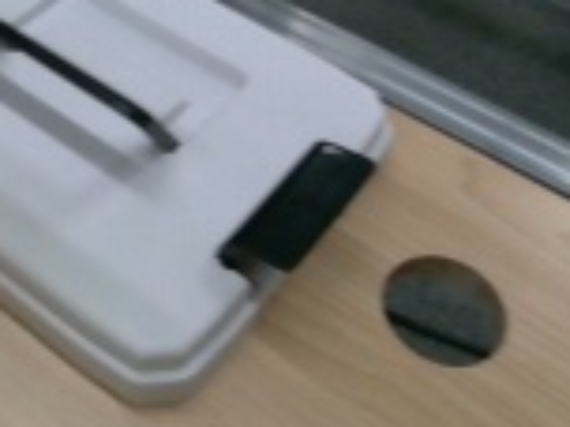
Distance of the surface at <125, 211> from the lens?
31.9 cm
From the camera's point of view, which is nearer: the surface at <290, 9> or the surface at <99, 65>?
The surface at <99, 65>
How far is the surface at <99, 65> from the surface at <369, 361>?
17.3 cm
